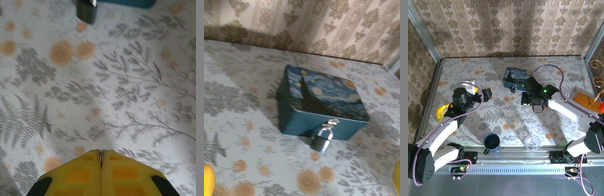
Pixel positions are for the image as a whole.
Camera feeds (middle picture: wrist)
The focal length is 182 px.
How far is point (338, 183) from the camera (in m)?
0.329
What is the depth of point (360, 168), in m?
0.370
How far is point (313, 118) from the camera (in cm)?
32.1
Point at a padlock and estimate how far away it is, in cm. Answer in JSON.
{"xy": [320, 141], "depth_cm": 34.4}
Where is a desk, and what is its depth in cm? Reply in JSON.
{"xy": [220, 96], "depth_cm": 35.3}
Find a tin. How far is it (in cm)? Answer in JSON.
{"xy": [321, 93], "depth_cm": 36.0}
